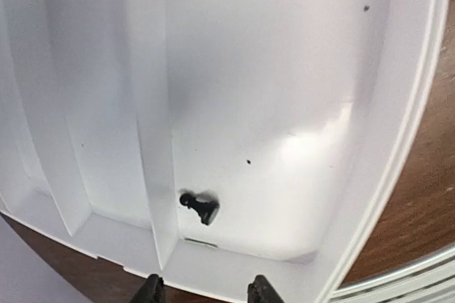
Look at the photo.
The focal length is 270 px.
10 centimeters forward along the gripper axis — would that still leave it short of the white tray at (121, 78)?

no

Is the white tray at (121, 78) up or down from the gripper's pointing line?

up

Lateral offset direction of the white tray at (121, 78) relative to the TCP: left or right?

left

